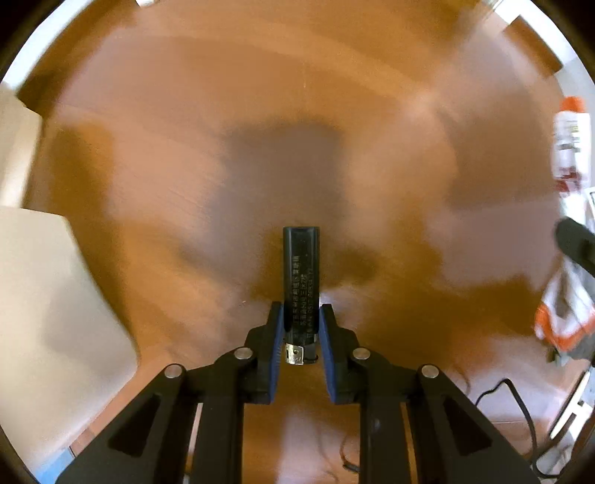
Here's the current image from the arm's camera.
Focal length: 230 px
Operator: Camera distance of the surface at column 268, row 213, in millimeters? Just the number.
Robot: 150
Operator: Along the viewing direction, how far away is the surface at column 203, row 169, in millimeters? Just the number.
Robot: 152
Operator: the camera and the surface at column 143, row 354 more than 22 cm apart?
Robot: no
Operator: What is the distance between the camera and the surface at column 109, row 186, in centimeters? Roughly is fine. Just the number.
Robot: 15
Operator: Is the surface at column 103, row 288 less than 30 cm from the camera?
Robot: yes
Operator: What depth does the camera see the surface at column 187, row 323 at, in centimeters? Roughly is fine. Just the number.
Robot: 15
